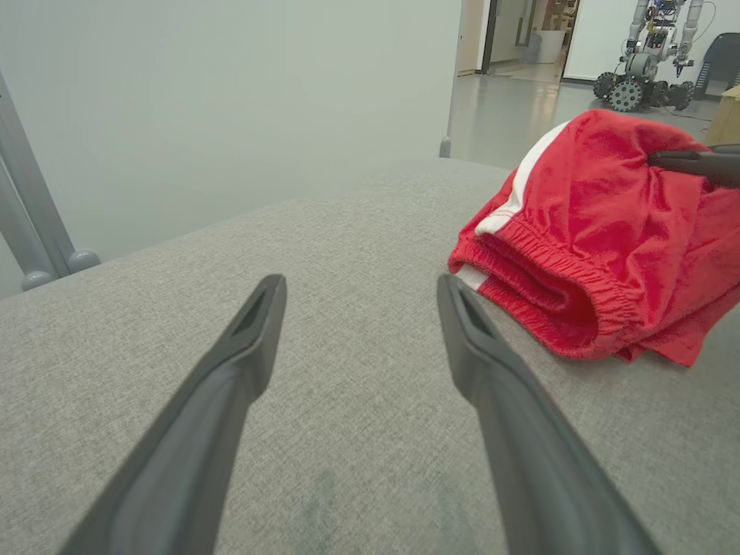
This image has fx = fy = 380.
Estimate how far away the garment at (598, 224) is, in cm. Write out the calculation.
Real size ≈ 14.6 cm
Edges: (521, 163), (720, 319)
Size in the image = √((720 − 521)² + (319 − 163)²) = 253 px
Depth = focal length × real size ÷ size in the image = 380 × 14.6 ÷ 253 = 21.9 cm
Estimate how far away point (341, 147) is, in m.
0.88
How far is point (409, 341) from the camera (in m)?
0.22
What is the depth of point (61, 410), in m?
0.18
